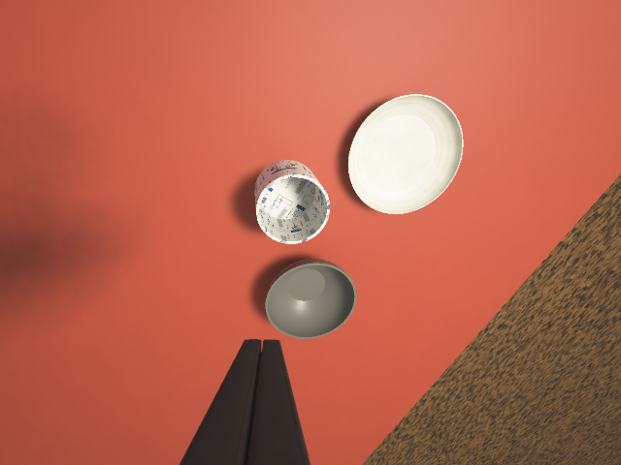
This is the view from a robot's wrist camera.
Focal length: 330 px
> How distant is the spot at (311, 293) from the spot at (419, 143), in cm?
25.4
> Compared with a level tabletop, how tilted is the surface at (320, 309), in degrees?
40
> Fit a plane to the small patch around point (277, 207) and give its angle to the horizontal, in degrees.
0
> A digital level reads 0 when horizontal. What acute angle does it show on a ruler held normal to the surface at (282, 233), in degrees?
0
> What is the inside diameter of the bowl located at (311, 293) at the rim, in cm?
11.9
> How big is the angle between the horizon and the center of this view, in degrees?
63
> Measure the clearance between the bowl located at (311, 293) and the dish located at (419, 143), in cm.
8.8
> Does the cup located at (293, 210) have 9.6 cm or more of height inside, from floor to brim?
No.
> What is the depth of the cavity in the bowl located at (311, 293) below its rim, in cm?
4.3
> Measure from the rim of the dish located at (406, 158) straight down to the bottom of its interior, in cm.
2.1
